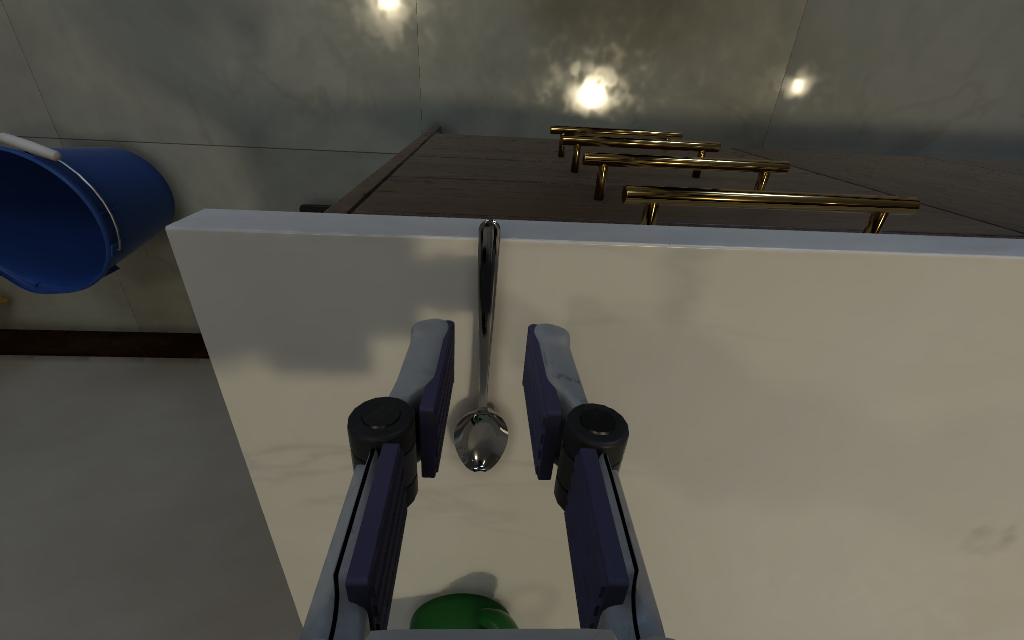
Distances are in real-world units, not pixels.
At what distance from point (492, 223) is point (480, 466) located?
0.449 ft

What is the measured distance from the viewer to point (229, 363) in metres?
0.213

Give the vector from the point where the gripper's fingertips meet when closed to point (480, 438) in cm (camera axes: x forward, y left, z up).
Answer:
(10.4, 1.0, -4.7)

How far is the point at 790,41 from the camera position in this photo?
94.0 cm

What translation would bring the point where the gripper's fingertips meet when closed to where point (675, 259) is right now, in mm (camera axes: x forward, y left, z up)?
(60, -80, 45)

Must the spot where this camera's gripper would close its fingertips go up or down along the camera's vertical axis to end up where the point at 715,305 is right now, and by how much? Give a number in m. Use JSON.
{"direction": "up", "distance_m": 0.025}

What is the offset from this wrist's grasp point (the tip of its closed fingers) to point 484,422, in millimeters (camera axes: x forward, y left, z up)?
(99, 8, -37)

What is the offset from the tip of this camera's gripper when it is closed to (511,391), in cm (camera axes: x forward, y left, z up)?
(9.3, -0.7, -1.9)

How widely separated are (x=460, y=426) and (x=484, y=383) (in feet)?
0.116

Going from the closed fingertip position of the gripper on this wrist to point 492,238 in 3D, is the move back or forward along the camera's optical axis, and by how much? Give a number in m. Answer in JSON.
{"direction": "forward", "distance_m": 0.049}

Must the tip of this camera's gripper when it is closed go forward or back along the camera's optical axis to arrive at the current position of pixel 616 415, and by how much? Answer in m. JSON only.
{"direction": "back", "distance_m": 0.031}

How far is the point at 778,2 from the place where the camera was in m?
0.905

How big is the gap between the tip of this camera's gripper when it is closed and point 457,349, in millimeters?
81

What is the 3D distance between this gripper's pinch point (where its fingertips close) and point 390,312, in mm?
87

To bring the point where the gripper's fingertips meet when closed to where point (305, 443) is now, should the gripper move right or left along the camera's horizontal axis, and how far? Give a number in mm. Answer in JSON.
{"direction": "left", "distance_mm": 107}

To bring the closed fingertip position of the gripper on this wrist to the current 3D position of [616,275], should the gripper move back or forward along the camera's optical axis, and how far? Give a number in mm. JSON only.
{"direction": "forward", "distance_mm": 63}

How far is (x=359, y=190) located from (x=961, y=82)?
1.372 metres

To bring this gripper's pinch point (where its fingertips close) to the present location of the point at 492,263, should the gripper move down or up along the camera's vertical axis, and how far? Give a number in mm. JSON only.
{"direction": "up", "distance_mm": 43}

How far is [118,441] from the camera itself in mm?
883

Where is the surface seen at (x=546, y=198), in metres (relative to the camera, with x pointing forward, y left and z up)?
(0.426, -0.034, 0.119)
